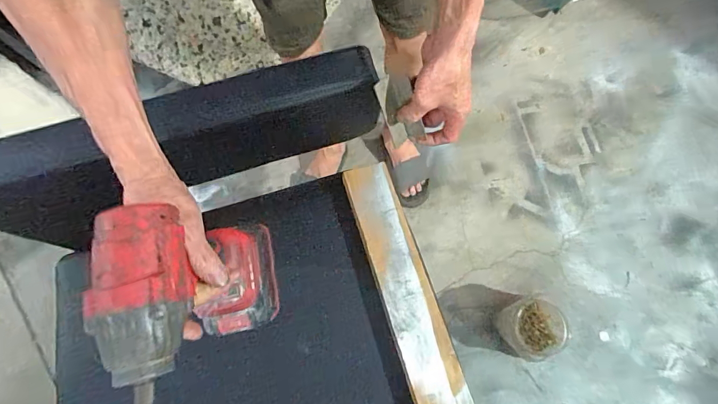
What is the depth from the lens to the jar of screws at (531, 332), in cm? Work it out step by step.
Opposite edges: (494, 327), (567, 327)
Real size across the line of sight ≈ 17.2 cm
Size in the image = 567 - 494 = 73 px
Focal length ≈ 400 px
Distance from the camera = focal length * real size / size in the image = 400 * 17.2 / 73 = 94.2 cm
